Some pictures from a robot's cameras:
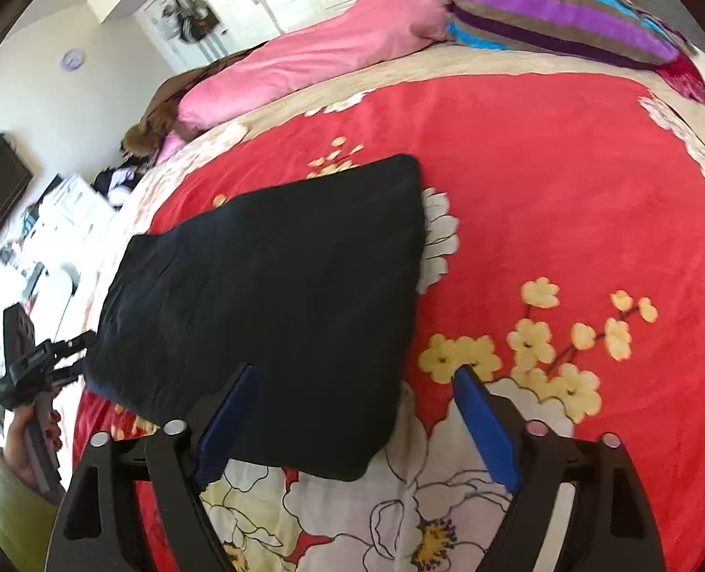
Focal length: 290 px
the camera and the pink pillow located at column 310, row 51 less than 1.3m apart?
Yes.
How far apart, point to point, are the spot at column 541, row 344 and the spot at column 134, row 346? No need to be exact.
About 0.33m.
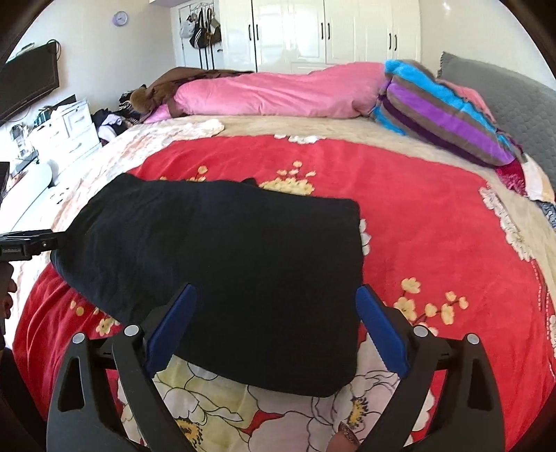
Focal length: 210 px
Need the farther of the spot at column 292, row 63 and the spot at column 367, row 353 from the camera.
The spot at column 292, row 63.
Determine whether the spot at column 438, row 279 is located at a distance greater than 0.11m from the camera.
Yes.
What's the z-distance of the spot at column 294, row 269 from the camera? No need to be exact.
About 0.20m.
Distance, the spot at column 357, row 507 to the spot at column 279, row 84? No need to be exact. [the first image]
About 0.80m.
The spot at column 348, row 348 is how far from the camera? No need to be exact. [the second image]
About 0.14m.
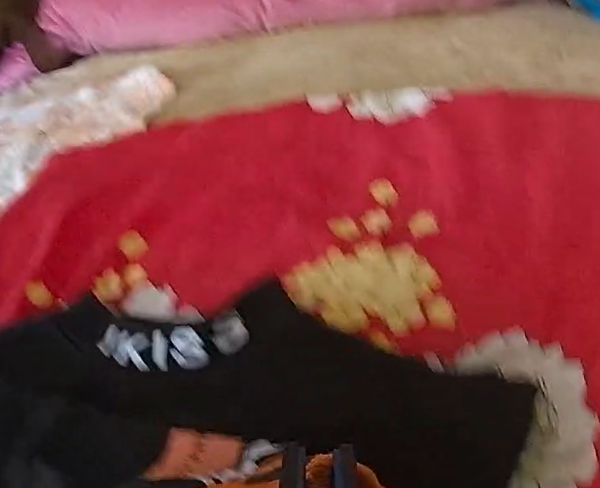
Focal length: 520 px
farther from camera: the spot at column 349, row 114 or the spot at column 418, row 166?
The spot at column 349, row 114.
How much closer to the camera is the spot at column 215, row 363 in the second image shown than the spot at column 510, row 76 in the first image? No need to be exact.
0.15m.
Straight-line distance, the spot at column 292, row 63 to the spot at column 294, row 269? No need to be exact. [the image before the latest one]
About 2.56m.
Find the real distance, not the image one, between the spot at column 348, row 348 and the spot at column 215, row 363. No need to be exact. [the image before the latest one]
About 0.10m.
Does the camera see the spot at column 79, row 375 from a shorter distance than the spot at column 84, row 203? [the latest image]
Yes.
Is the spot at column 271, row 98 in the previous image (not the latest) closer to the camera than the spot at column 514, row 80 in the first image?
No.
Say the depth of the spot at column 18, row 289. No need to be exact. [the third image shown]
About 0.35m.
